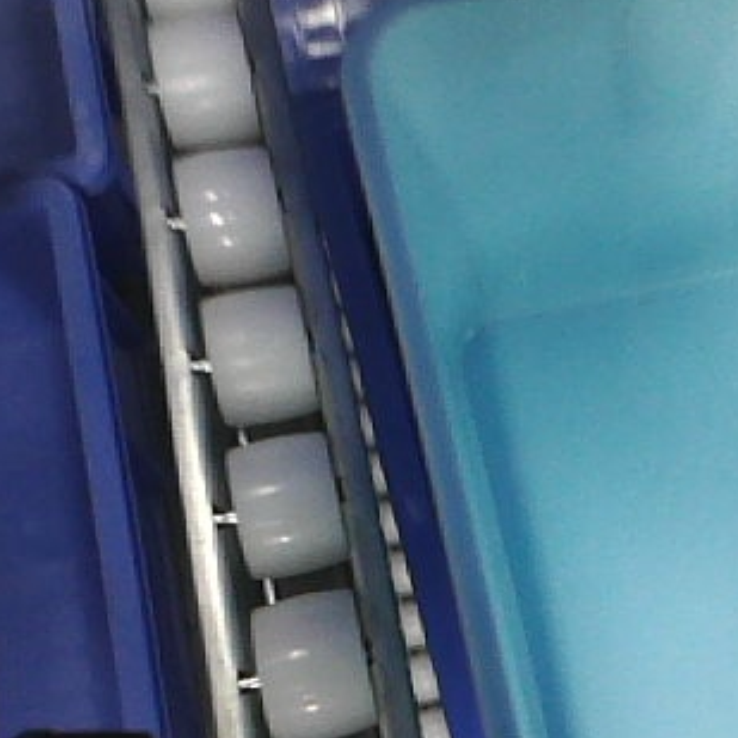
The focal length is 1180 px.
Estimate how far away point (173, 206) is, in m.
0.295
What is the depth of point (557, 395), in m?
0.273
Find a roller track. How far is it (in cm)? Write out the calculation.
Location: (273, 495)
Endpoints: (184, 534), (382, 501)
Size in pixels = √((382 - 184)² + (534 - 501)²) = 201 px
Real size ≈ 4.5 cm
Depth = focal length × real size / size in pixels = 1180 × 4.5 / 201 = 26.4 cm
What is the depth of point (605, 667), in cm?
25.3
